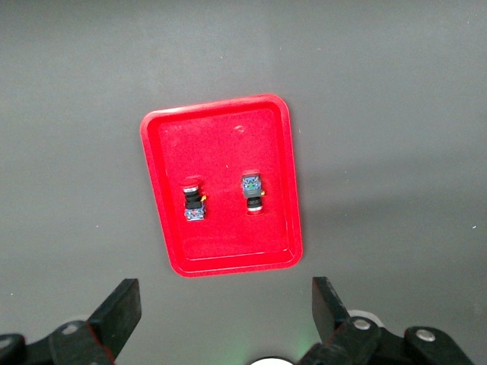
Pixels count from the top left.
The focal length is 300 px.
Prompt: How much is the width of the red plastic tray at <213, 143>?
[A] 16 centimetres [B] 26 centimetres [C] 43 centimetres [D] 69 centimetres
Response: [B]

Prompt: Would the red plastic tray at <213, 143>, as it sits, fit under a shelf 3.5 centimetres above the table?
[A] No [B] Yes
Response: [B]

